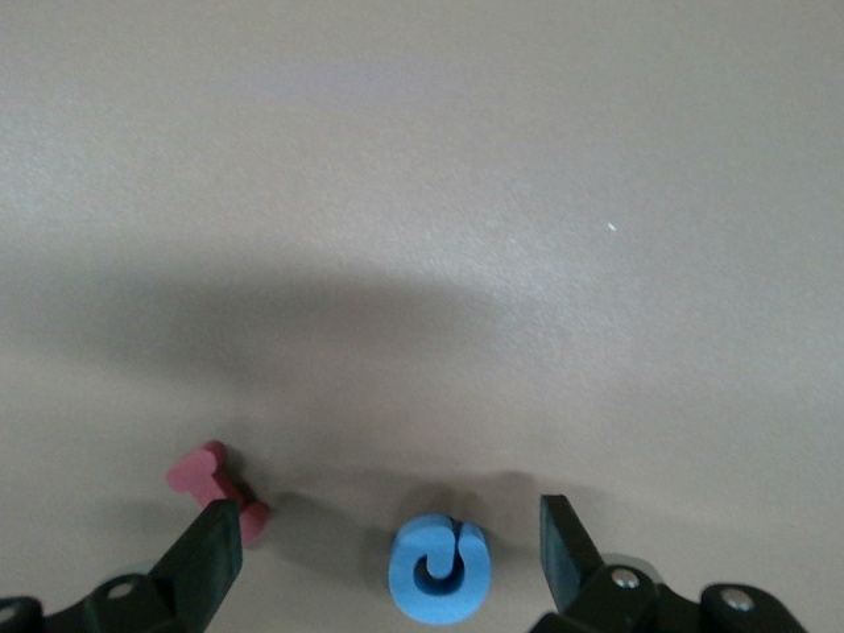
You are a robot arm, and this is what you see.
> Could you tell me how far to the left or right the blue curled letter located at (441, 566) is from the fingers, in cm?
right 1.6 cm
